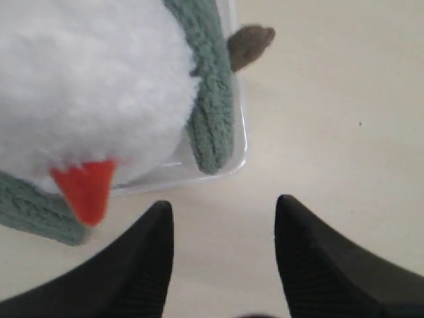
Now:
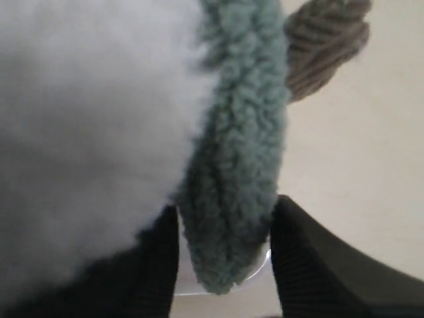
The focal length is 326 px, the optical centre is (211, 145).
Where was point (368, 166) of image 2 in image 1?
[312, 98]
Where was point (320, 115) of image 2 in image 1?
[276, 66]
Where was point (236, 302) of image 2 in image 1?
[229, 195]
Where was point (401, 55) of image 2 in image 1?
[334, 12]
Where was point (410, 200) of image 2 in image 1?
[345, 118]
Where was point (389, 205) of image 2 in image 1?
[329, 123]
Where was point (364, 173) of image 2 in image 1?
[310, 104]
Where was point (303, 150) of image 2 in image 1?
[265, 93]
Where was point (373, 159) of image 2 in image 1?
[316, 93]
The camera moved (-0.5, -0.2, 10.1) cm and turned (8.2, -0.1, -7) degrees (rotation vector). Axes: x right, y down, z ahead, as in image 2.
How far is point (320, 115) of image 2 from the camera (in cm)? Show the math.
In image 1: (276, 66)
Lens distortion: small
Without the rotation = (276, 66) rotated by (-8.2, 0.1, 7) degrees = (281, 122)
Parallax in x = 281 - 320 = -39 px
Pixels from centre = 281 - 211 = 70 px
Depth = (focal length * move right - pixels from centre * move ahead) / parallax = (326 * (-0.5) - 70 * 10.1) / (-39) = (-163 - 707) / (-39) = -870 / (-39) = 22.3 cm
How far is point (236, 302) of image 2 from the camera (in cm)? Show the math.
In image 1: (229, 195)
Lens distortion: small
Without the rotation = (229, 195) rotated by (-8.2, 0.1, 7) degrees = (221, 246)
Parallax in y = 246 - 302 = -56 px
Pixels from centre = 246 - 145 = 101 px
Depth = (focal length * move down - pixels from centre * move ahead) / parallax = (326 * (-0.2) - 101 * 10.1) / (-56) = (-65.2 - 1020.1) / (-56) = -1085.3 / (-56) = 19.4 cm
